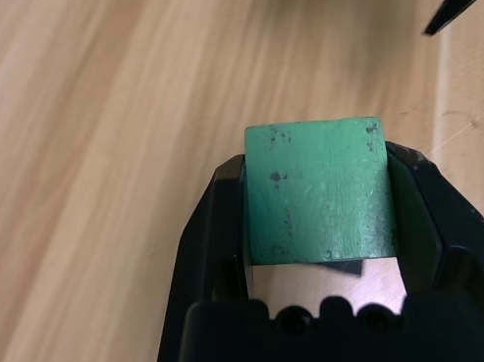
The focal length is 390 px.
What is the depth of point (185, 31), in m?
0.28
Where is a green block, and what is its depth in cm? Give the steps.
Pixel: (318, 193)
Opposite edges: (313, 122), (324, 261)
Size in pixels = √((324 - 313)² + (261 - 122)²) = 139 px
Real size ≈ 4.1 cm
Depth = focal length · real size / size in pixels = 390 · 4.1 / 139 = 11.5 cm
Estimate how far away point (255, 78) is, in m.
0.26
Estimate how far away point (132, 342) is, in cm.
21.0
